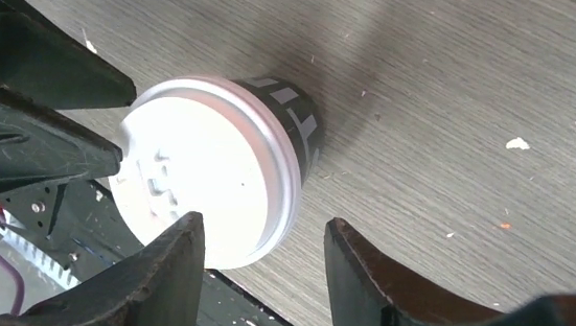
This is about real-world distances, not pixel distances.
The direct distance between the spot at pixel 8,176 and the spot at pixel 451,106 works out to twenty-one centimetres.
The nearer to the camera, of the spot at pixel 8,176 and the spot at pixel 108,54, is the spot at pixel 8,176.
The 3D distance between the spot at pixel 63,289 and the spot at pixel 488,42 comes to forty-one centimetres.
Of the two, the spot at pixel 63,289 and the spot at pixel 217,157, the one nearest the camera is the spot at pixel 217,157.
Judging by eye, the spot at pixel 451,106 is twenty-four centimetres from the camera.
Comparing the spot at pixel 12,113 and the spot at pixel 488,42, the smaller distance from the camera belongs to the spot at pixel 12,113.
